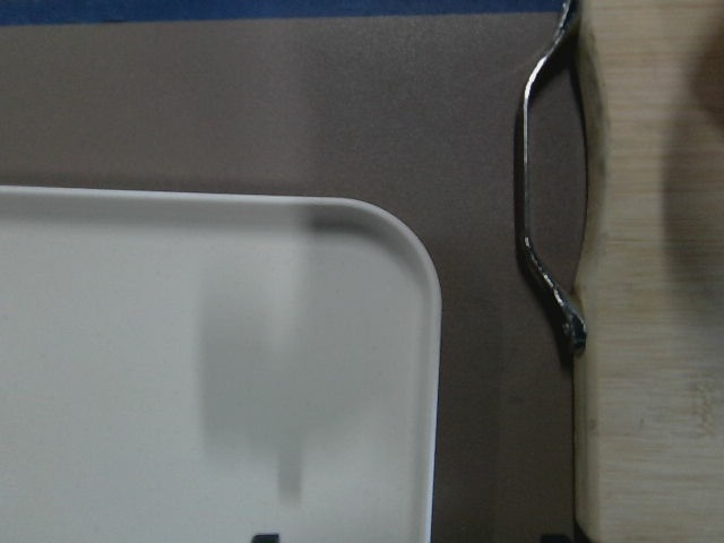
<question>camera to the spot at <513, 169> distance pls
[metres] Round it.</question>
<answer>~0.17 meters</answer>
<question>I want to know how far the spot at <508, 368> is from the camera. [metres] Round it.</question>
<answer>~0.17 meters</answer>
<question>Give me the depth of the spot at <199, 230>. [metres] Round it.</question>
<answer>~0.18 meters</answer>
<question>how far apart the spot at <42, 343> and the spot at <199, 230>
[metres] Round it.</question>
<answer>~0.07 meters</answer>
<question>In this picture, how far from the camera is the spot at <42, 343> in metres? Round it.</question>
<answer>~0.18 meters</answer>
